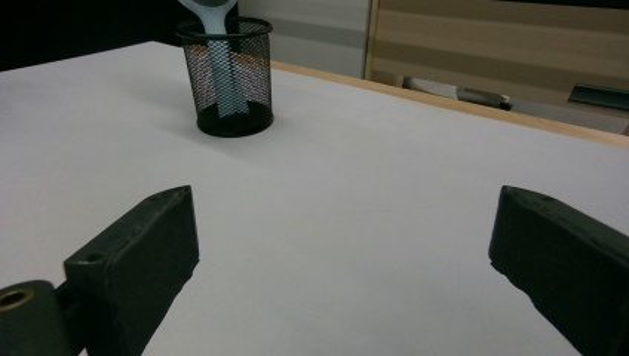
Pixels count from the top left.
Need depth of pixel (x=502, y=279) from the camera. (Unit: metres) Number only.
0.19
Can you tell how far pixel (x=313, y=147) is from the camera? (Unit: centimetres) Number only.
31
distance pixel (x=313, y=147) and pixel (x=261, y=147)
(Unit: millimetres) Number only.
50
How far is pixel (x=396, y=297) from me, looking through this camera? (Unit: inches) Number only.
7
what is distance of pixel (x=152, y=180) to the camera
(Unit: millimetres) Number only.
264
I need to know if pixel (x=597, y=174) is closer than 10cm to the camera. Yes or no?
No
